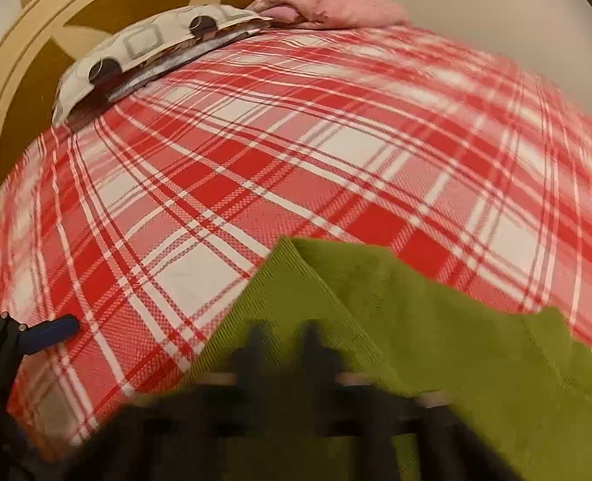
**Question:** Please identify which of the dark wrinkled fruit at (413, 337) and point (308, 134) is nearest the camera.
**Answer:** I'd need a view that shows the dark wrinkled fruit, and this one doesn't.

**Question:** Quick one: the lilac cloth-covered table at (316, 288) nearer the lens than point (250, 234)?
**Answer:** This image doesn't seem to have a lilac cloth-covered table in it.

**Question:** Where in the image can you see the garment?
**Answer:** (474, 349)

